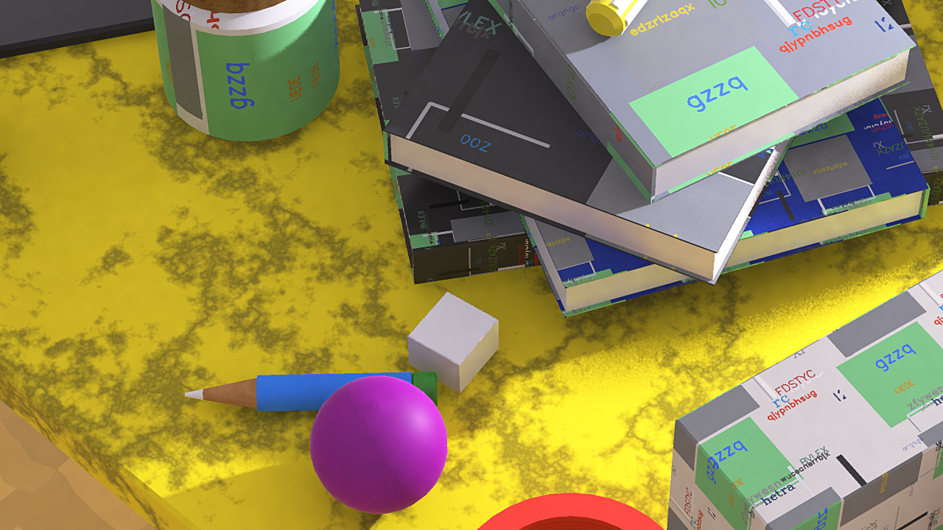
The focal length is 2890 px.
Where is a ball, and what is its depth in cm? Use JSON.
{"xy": [379, 444], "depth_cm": 116.0}
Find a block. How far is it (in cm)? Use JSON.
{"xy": [453, 341], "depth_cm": 122.9}
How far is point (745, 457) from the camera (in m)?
0.961
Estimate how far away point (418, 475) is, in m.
1.168
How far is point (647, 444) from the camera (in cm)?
122.1
